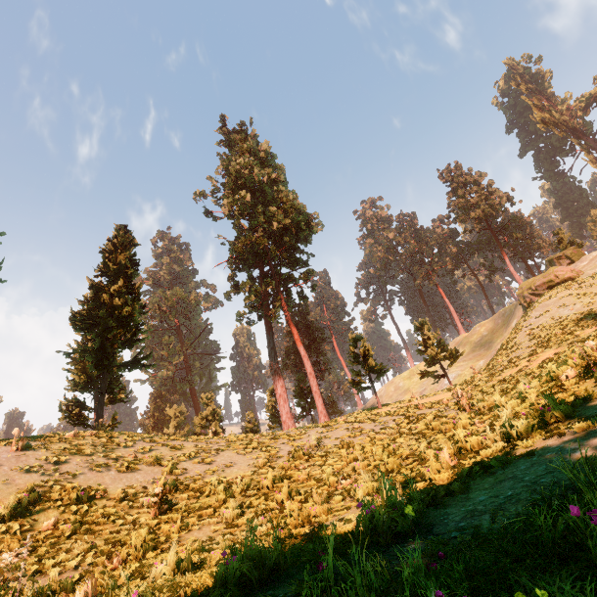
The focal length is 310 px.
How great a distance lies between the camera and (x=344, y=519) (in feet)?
15.7

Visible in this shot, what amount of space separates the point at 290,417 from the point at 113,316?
58.2ft

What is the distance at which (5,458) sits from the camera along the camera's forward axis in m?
10.4

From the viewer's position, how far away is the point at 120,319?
69.9ft

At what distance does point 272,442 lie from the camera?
48.8 ft

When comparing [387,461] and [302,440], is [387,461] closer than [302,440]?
Yes

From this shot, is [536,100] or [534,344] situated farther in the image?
[536,100]

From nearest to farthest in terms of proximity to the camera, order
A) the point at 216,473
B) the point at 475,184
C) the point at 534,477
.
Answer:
the point at 534,477
the point at 216,473
the point at 475,184

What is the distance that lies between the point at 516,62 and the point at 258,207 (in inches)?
3460

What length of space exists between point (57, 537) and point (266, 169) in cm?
3779

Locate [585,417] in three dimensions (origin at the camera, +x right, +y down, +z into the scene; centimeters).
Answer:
(425, 175, 467)

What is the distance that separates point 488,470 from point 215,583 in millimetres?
3567

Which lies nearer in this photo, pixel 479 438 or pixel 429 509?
pixel 429 509

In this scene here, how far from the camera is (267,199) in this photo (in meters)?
38.1

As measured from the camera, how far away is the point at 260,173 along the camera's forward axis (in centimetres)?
3870

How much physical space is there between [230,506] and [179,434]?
4426 cm

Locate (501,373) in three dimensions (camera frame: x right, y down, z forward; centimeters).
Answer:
(1260, 462, 1956)

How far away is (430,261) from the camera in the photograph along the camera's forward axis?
6958 centimetres

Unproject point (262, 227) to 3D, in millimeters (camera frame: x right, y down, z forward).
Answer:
(-3953, -7838, 34209)

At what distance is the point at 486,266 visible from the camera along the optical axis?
64746 mm

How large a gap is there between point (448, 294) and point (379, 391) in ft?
103

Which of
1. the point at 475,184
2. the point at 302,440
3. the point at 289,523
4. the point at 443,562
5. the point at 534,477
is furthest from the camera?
the point at 475,184

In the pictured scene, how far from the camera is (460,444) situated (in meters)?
6.09
